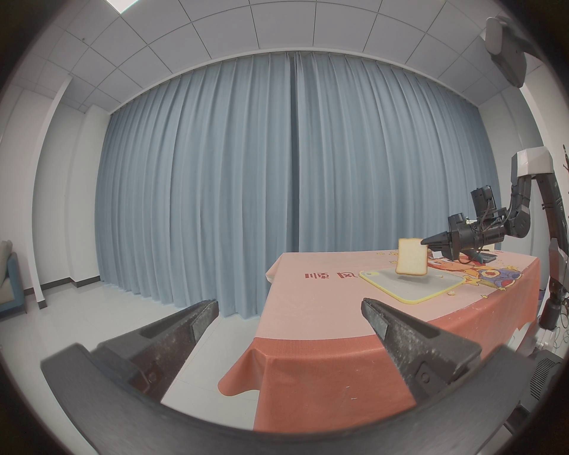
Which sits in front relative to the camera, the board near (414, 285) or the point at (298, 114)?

board near (414, 285)

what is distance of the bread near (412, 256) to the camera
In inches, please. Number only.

11.9

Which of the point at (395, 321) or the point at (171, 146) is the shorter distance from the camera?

point at (395, 321)

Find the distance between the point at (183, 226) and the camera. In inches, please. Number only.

50.4

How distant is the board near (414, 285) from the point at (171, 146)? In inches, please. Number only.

78.5

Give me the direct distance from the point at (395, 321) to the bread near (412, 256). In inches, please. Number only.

13.7

